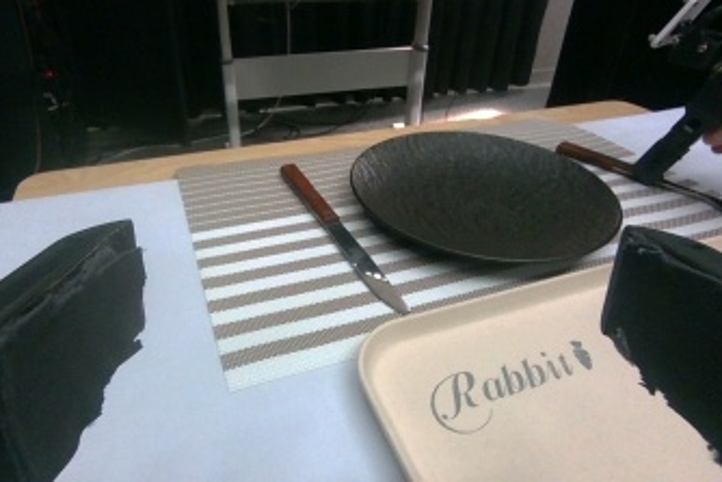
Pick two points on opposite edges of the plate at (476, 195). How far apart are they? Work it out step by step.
True span ≈ 20.2 cm
Edges: (350, 180), (620, 213)
Apparent span = √((620 − 350)² + (213 − 180)²) = 272 px
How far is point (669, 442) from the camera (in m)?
0.214
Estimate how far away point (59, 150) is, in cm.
139.9
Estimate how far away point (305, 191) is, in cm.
39.1
